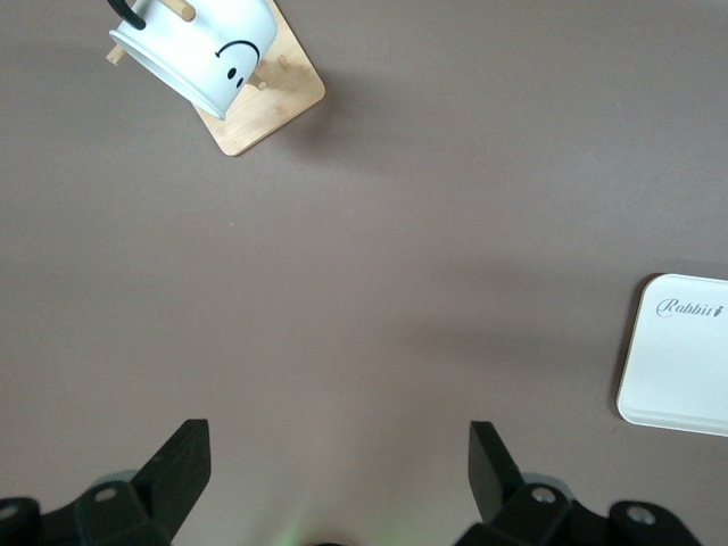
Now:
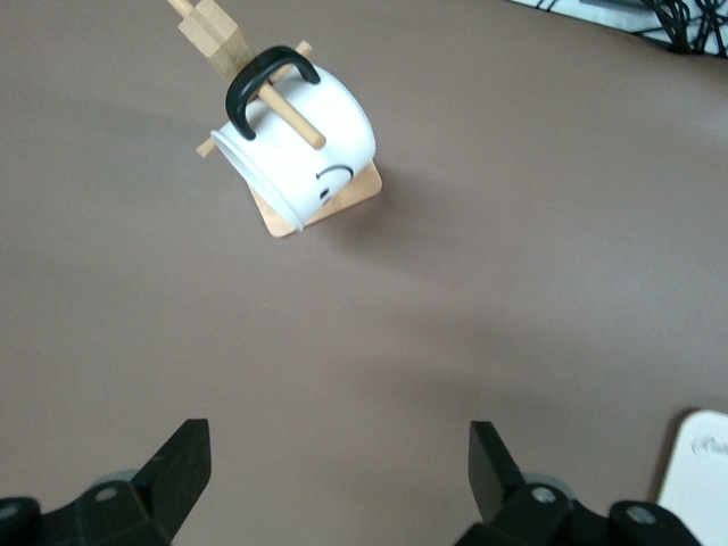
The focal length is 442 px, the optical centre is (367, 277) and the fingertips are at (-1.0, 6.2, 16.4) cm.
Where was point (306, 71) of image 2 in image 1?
out of view
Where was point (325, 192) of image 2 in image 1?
[233, 71]
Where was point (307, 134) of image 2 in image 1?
[176, 6]
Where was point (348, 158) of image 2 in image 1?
[243, 32]
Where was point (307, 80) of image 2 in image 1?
out of view
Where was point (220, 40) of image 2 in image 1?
out of view
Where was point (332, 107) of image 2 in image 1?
out of view
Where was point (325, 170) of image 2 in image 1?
[224, 47]
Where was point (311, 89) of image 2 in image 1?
out of view
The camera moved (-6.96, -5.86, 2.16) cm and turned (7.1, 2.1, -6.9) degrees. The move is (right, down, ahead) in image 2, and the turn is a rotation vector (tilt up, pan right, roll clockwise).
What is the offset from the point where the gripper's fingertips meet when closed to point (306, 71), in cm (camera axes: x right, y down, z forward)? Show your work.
In image 1: out of view, so can't triangulate
Depth by eye ≈ 27.6 cm
Right of the camera = (x - centre x) × depth / focal length = (306 - 367) × 27.6 / 442 = -3.8 cm
Down from the camera = (y - centre y) × depth / focal length = (71 - 277) × 27.6 / 442 = -12.9 cm
Offset = (right, down, depth) - fingertips = (-3.8, -12.9, 27.6) - (-1.0, 6.2, 16.4) = (-2.8, -19.1, 11.2) cm
Between the fingers? no
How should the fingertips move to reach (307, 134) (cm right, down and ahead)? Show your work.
In image 1: (176, 6)
Lens distortion: small
Corrected for the turn = (176, 6) rotated by (-7.1, -2.1, 6.9) degrees = (199, 53)
Shift in x = 199 - 307 = -108 px
Pixels from centre = 199 - 367 = -168 px
Depth = (focal length × move right - pixels from centre × move ahead) / shift = (442 × (-6.96) - (-168) × 2.16) / (-108) = (-3076.32 - (-362.88)) / (-108) = -2713.44 / (-108) = 25.1 cm
Right of the camera = (x - centre x) × depth / focal length = (307 - 367) × 25.1 / 442 = -3.4 cm
Down from the camera = (y - centre y) × depth / focal length = (134 - 277) × 25.1 / 442 = -8.1 cm
Offset = (right, down, depth) - fingertips = (-3.4, -8.1, 25.1) - (-1.0, 6.2, 16.4) = (-2.4, -14.3, 8.7) cm
Between the fingers? no
